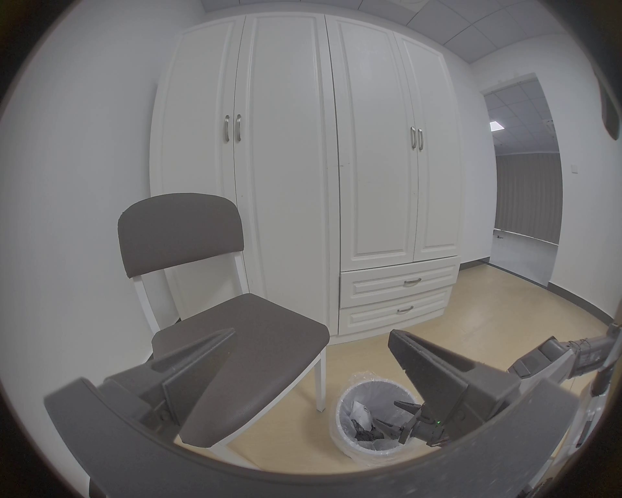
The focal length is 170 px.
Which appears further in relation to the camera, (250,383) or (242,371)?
(242,371)

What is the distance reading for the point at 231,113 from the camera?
496 mm

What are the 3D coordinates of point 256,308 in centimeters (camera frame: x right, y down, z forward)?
(-16.9, 18.2, 48.9)

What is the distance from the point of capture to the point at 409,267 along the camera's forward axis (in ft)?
2.507

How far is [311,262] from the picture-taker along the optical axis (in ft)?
2.287

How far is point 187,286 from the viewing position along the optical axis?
63.4cm

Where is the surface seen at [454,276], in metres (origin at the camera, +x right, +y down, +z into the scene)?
(0.896, 0.165, 0.841)

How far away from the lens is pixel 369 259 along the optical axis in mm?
731

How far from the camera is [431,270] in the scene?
0.794 meters

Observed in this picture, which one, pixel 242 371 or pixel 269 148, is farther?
pixel 269 148

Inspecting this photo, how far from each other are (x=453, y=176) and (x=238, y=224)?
1077 millimetres

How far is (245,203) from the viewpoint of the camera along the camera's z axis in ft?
1.960

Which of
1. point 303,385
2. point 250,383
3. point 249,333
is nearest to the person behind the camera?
point 250,383

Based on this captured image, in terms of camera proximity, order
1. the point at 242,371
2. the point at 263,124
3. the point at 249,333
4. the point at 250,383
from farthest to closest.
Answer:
the point at 263,124 > the point at 249,333 > the point at 242,371 > the point at 250,383

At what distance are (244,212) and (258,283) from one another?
29.4cm

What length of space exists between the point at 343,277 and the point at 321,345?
403mm

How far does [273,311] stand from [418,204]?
2.546 ft

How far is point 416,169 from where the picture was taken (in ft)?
2.160

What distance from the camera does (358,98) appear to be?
54.3 cm

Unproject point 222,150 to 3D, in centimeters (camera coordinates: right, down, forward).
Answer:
(-33.4, -37.3, 53.1)

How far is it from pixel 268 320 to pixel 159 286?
835 mm

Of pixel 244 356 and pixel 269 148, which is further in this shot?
pixel 269 148

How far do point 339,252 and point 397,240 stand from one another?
0.290 m
